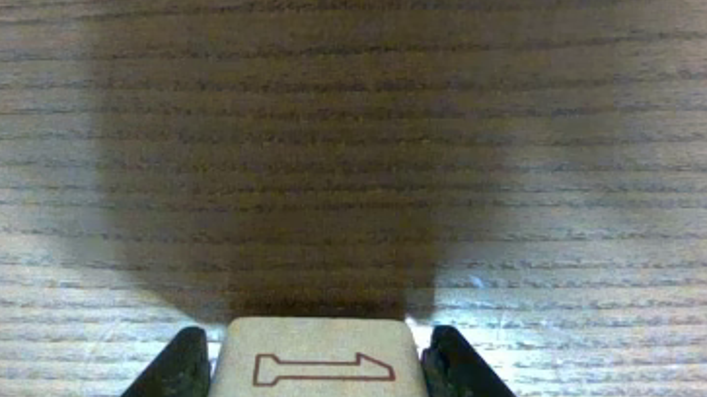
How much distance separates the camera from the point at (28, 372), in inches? Approx. 4.2 in.
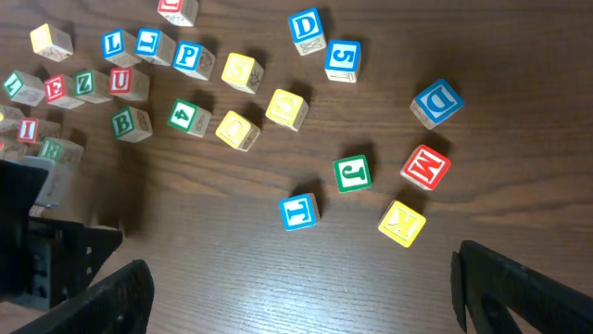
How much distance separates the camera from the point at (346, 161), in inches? Approx. 10.9 in.
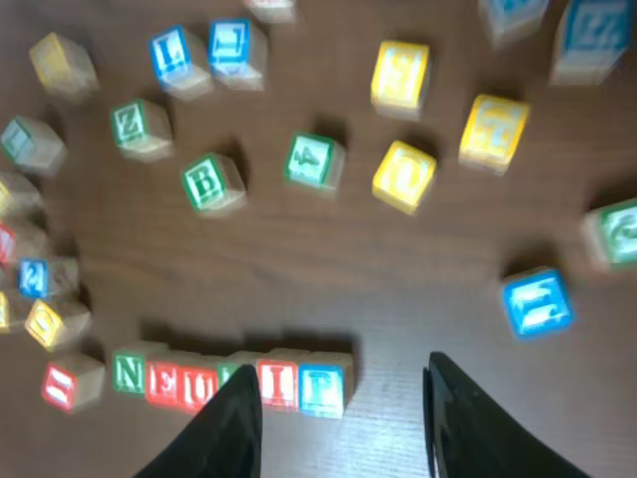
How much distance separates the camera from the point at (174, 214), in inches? Approx. 13.6 in.
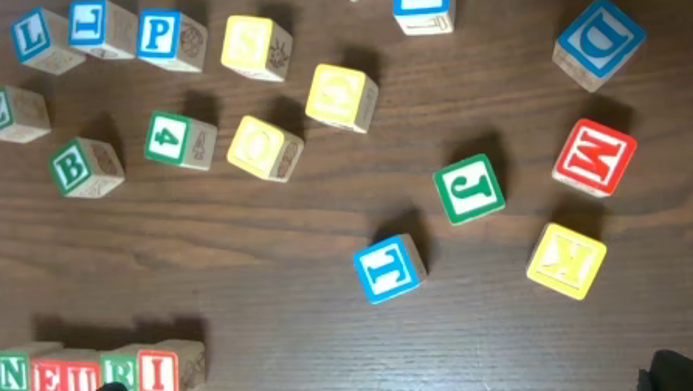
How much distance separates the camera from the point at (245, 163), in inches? Approx. 12.0 in.
